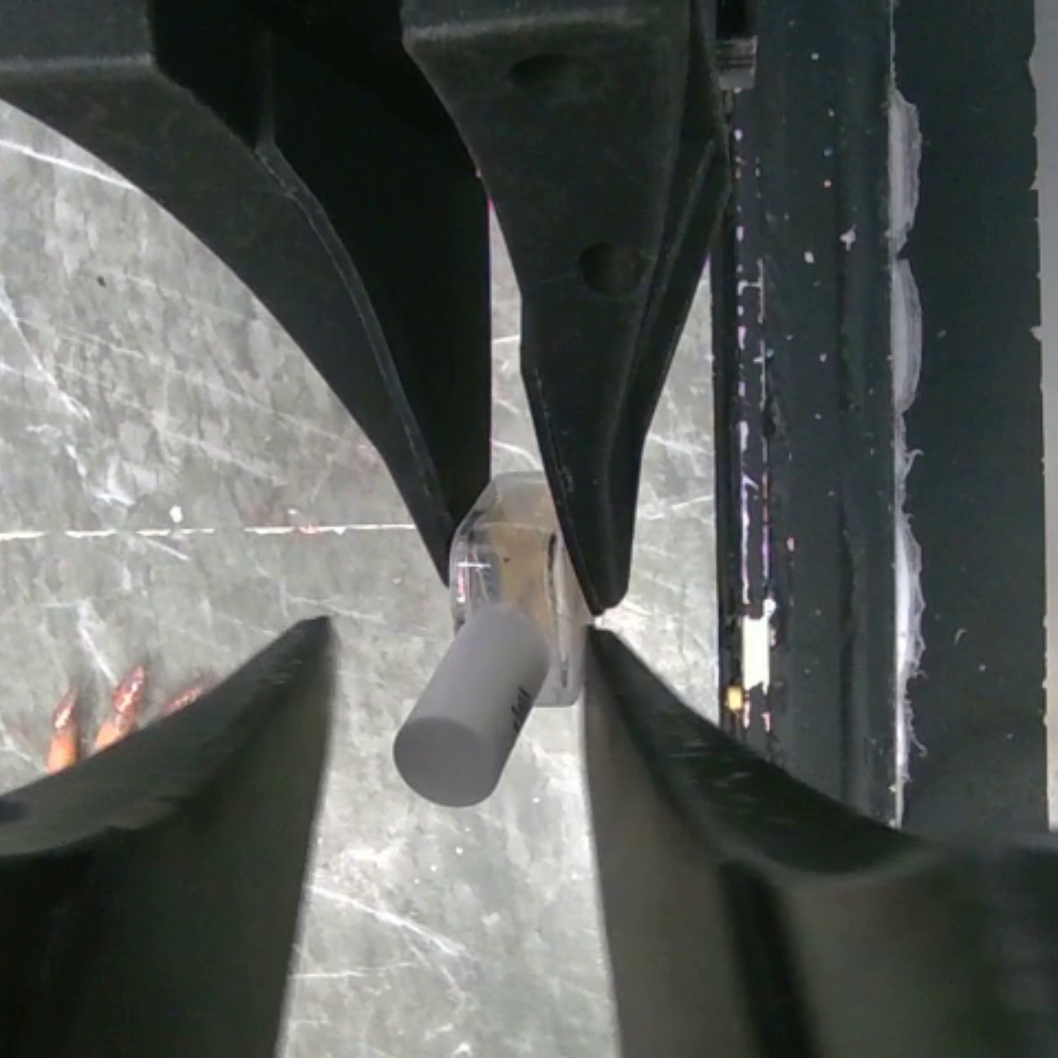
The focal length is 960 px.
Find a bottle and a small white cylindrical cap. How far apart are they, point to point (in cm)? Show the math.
Bottle: at (510, 671), depth ~ 14.0 cm
Small white cylindrical cap: at (457, 737), depth ~ 12.7 cm
Offset across the image ~ 1.0 cm
Depth offset = 14.0 - 12.7 = 1.3 cm
Total distance = sqrt(offset across the image**2 + depth offset**2) = sqrt(1.0**2 + 1.3**2) = 1.6 cm
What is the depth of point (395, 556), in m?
0.437
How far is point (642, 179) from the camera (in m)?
0.092
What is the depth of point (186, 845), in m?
0.079
